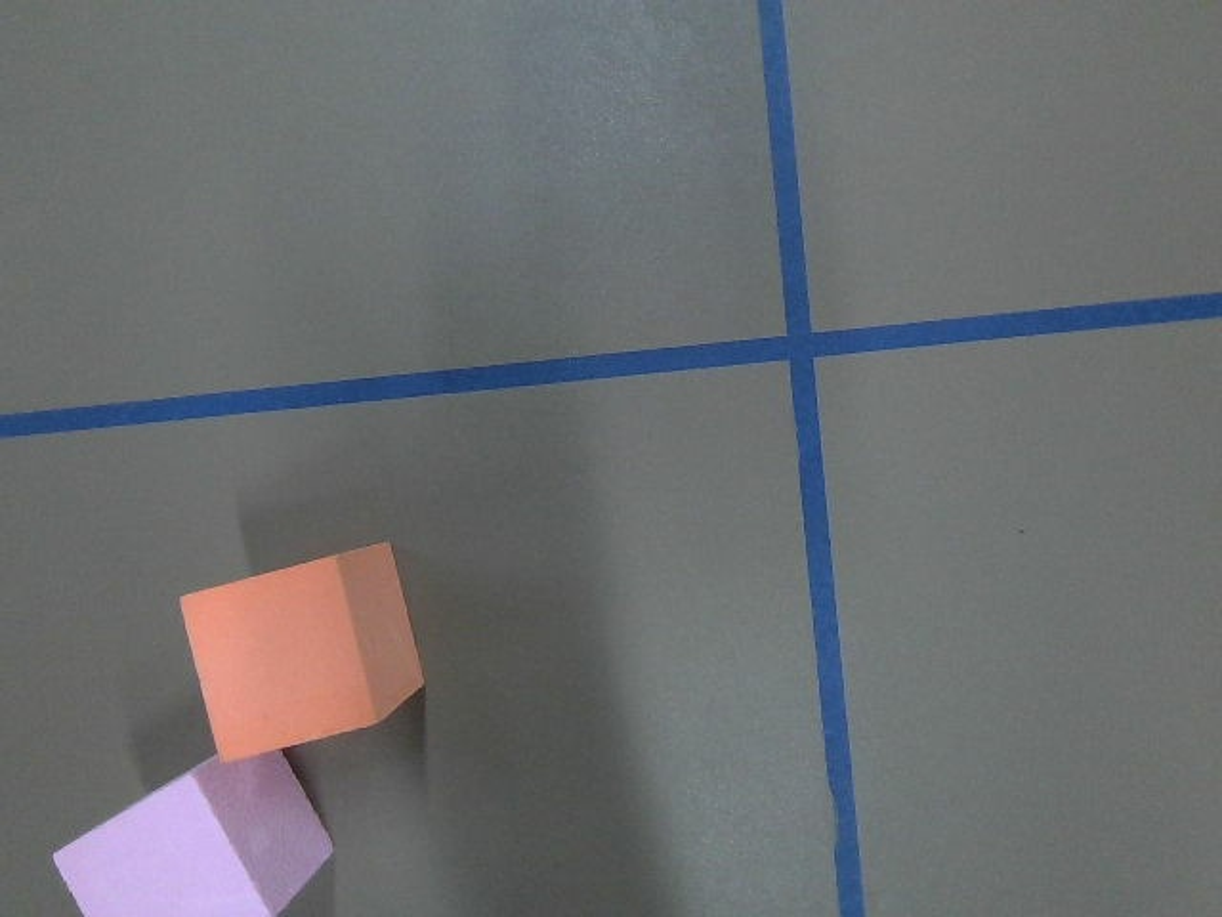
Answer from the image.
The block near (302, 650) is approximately 8.0 cm in width.
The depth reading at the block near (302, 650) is 31.4 cm.
